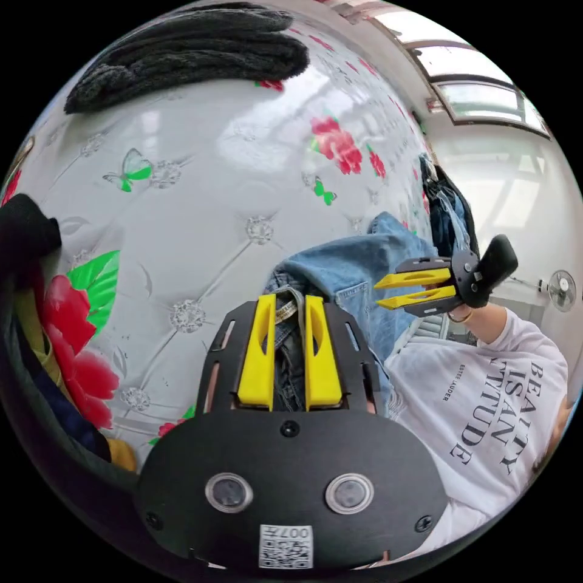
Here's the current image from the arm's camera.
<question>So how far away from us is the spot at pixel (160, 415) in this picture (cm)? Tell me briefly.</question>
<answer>Maybe 9.3cm.</answer>
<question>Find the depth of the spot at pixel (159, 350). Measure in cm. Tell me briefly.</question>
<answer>Around 9.5cm.</answer>
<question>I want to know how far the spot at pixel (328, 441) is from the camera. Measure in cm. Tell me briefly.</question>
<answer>About 4.2cm from the camera.</answer>
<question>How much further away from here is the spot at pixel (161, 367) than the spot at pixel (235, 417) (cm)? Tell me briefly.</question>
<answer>Estimated 4.7cm.</answer>
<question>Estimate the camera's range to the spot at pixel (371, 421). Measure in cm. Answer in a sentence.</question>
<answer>It's about 4.6cm away.</answer>
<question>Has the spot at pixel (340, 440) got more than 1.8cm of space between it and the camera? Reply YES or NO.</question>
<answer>YES</answer>
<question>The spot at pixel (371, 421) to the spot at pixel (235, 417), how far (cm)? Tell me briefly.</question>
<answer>Looks like 4.7cm.</answer>
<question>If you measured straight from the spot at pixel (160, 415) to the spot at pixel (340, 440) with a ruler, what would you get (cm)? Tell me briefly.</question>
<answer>About 14.4cm.</answer>
